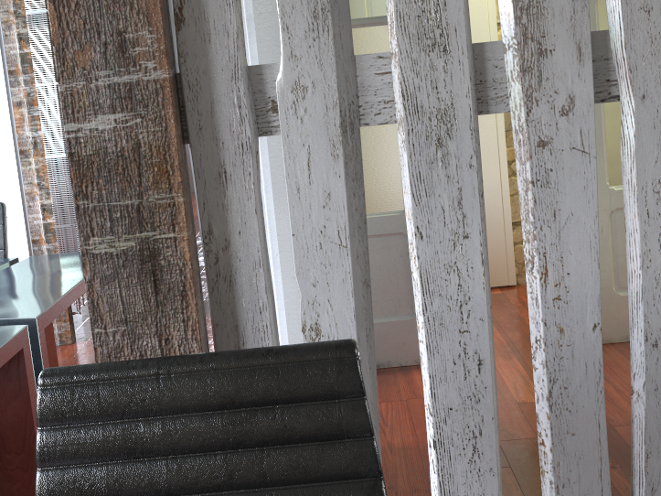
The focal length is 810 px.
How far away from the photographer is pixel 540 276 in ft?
4.50

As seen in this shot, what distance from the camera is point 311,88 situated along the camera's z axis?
1307mm

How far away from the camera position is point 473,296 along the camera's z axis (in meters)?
1.38

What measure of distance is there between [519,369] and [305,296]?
2.51 meters

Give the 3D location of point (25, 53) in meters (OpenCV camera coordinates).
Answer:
(-1.69, -1.07, 4.37)

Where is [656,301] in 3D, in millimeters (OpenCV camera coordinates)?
(549, 89, 1384)

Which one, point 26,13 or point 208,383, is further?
point 26,13

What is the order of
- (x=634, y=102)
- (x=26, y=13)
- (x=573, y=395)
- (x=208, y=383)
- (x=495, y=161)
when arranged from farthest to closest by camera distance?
(x=495, y=161)
(x=26, y=13)
(x=573, y=395)
(x=634, y=102)
(x=208, y=383)

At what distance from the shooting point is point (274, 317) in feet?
4.58

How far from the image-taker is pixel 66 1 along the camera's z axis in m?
1.23

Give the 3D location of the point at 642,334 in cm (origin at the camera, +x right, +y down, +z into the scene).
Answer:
(53, 14, 140)

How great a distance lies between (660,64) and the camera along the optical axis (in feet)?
4.27

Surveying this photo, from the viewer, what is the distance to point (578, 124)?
132 centimetres

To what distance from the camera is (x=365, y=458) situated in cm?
106

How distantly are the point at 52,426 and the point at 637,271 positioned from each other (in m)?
0.95

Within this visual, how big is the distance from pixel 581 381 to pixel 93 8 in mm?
1012

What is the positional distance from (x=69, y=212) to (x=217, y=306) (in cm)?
340

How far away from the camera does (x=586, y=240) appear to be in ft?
4.47

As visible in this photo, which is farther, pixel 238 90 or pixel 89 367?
pixel 238 90

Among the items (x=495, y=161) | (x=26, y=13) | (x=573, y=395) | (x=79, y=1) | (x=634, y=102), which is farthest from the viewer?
(x=495, y=161)

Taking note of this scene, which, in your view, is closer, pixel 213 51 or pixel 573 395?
pixel 213 51

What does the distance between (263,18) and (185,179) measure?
0.41m

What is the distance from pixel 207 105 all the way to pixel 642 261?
768 mm
